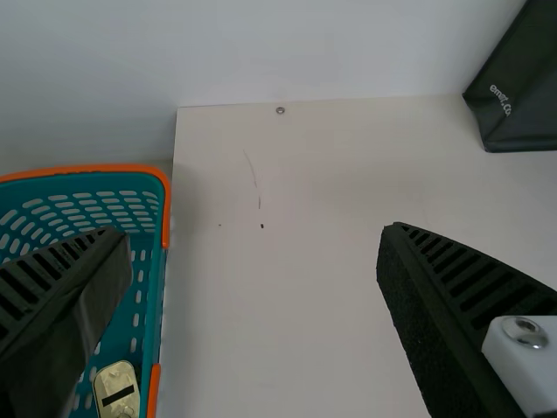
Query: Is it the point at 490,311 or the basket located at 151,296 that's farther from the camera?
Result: The basket located at 151,296.
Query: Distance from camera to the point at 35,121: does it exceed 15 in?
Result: Yep.
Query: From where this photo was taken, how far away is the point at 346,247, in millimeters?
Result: 460 mm.
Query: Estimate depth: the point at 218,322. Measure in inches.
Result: 16.3 in.
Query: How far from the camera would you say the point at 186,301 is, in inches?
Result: 16.7 in.
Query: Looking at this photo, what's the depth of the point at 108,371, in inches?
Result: 18.4 in.
